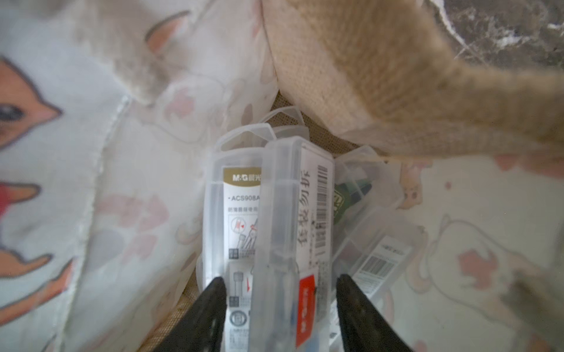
Operator: i need the depth for the point at (116, 180)
Roughly is fine.
Robot: 7cm.
Operator: Quick one: depth of the point at (361, 246)? Roughly is fine.
Robot: 10cm.
Operator: What's the camera's distance to the point at (330, 253)? Roughly is fine.
Robot: 10cm.
Operator: I need to know if the point at (246, 226) is closer than 4cm to the camera. True or false?
Robot: False.
